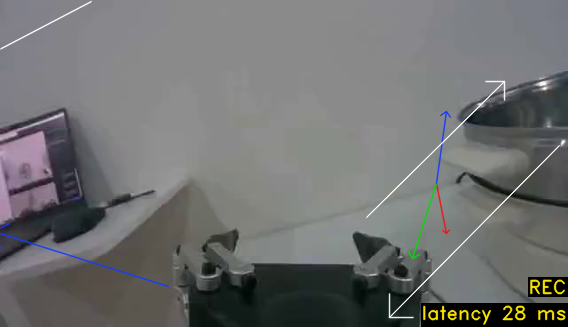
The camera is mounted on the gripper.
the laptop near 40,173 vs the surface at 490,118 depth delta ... 0.271 m
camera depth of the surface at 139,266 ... 0.796 m
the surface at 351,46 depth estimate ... 0.638 m
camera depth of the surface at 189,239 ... 0.771 m
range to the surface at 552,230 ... 0.282 m
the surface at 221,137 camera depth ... 0.703 m
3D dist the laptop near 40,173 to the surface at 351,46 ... 0.788 m
